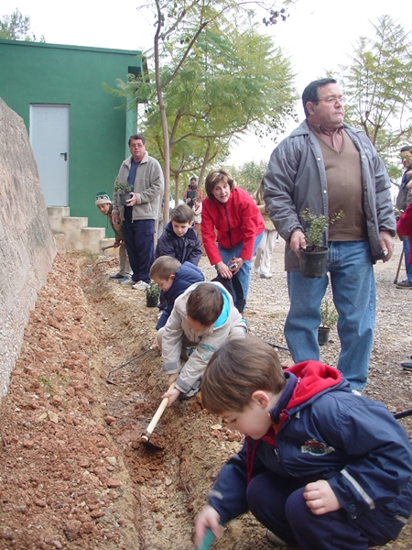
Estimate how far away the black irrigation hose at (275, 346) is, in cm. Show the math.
Endpoints: (266, 343), (289, 351)
True size ≈ 22.7 cm
Apparent size = √((289 − 266)² + (351 − 343)²) = 24 px
Focal length ≈ 550 px
Distance = focal length × true size / apparent size = 550 × 22.7 / 24 = 520.2 cm
